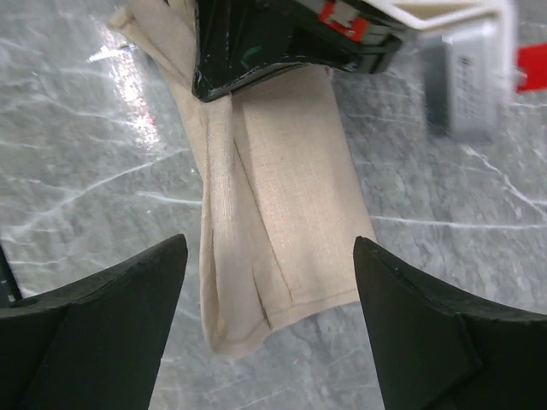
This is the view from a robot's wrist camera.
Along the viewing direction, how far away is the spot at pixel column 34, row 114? I'd say 231 millimeters.
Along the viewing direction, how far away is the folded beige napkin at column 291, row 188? I'd say 249 millimeters.
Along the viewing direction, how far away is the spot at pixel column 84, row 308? I'd say 74 millimeters.
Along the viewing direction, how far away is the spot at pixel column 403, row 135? I'd say 256 millimeters.
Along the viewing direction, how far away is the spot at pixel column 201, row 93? I'd say 216 millimeters.
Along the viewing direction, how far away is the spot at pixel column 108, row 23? I'd say 228 millimeters.
